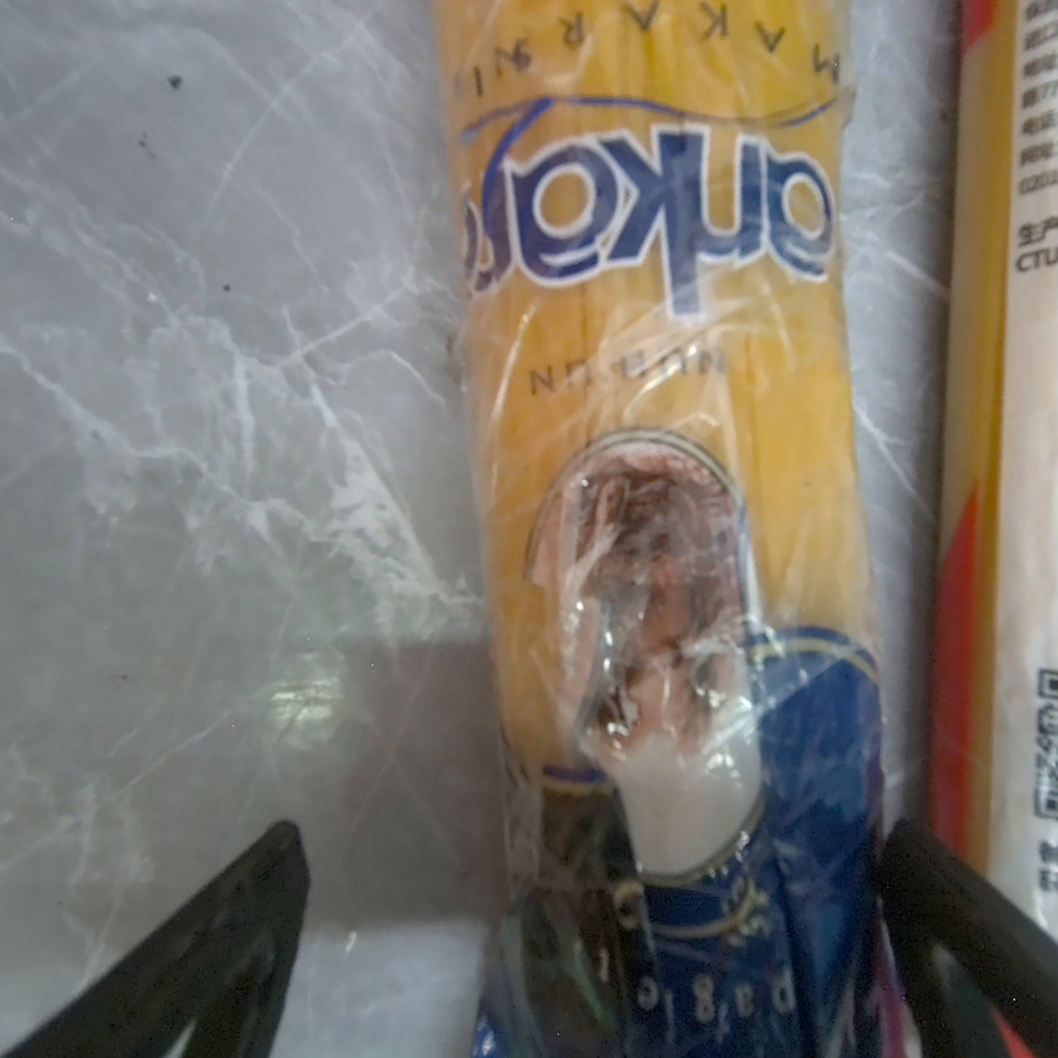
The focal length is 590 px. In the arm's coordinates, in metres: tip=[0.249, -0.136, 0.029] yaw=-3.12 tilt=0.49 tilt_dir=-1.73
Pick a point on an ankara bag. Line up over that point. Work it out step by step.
Ankara bag: pixel (651, 367)
Going straight down, the gripper lands at: (591, 861)
Gap right in the image ≈ 0.007 m
Gap up in the image ≈ 0.070 m
Image right, in the arm's axes = (cos(yaw), sin(yaw)) = (cos(-3.12), sin(-3.12)) = (-1.000, -0.022)
Image up, in the arm's axes = (-sin(yaw), cos(yaw)) = (0.022, -1.000)
Move = gap right × image right + gap up × image up = 0.007 × (-1.000, -0.022) + 0.070 × (0.022, -1.000) = (-0.005, -0.070) m
New position = tip + move = (0.249, -0.136) + (-0.005, -0.070) = (0.244, -0.206) m
Length of the move = √((-0.005)² + (-0.070)²) = 0.070 m
Lined up before moving (within 0.02 m)? 0.070 ≥ 0.02, so no
